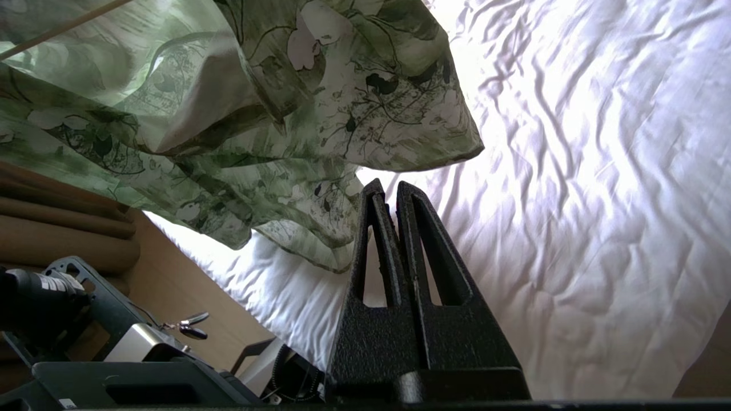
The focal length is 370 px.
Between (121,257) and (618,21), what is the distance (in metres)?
1.842

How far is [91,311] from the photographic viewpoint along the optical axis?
1.925 feet

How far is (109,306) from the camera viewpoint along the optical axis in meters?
0.581

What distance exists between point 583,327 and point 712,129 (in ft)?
1.330

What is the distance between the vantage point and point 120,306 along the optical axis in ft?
1.898

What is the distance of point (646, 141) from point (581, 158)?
0.108 meters

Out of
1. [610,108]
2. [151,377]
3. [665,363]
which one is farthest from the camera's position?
[610,108]

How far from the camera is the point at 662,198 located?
23.65 inches

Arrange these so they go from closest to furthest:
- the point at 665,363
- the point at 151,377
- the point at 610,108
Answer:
the point at 151,377 → the point at 665,363 → the point at 610,108

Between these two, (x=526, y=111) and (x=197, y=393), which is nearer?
(x=197, y=393)

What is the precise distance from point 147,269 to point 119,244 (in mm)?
156

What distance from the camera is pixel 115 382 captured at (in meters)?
0.356

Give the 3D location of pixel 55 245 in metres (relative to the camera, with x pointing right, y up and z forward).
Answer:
(-1.124, -0.140, 1.318)

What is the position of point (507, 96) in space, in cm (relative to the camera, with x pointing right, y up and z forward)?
(28.3, 22.1, 73.5)

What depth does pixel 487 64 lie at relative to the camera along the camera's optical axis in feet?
2.527

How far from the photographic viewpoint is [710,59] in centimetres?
65.1

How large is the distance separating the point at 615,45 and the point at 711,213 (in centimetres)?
35.5

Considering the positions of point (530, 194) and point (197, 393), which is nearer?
point (197, 393)

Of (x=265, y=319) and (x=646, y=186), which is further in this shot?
(x=265, y=319)

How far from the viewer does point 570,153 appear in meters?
0.665

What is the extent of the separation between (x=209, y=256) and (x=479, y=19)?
0.798 metres

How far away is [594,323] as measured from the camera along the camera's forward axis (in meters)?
0.573

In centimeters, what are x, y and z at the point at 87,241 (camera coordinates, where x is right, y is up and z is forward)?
(-109.8, -13.7, 143.9)
